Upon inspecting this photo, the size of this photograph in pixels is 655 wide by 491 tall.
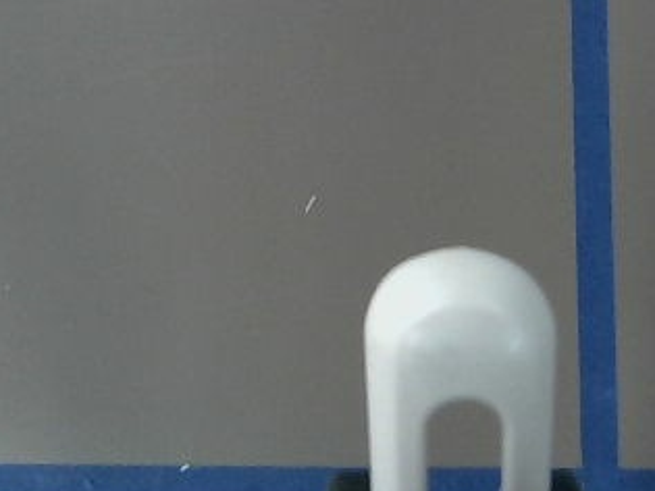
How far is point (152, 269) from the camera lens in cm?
26.3

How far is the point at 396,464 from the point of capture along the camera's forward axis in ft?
0.44

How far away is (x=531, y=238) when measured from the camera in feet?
0.84

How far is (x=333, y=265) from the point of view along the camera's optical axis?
0.851 feet

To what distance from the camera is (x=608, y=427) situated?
0.25 m

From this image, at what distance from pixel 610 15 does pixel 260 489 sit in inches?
6.19

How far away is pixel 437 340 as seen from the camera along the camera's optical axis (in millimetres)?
127

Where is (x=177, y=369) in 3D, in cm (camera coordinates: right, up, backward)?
(-4.0, -3.3, -26.2)

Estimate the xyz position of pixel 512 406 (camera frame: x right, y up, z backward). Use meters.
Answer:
(0.025, -0.022, -0.131)

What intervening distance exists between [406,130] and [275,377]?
0.07m

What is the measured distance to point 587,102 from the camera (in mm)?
255

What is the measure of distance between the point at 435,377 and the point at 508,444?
0.02m

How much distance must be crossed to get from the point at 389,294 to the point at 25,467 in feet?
0.54

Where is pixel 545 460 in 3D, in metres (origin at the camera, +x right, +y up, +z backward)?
(0.031, -0.030, -0.135)

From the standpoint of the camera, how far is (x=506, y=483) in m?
0.14

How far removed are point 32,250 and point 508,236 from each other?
5.04 inches

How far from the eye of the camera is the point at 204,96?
0.26 m

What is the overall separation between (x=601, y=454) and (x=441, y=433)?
0.04m
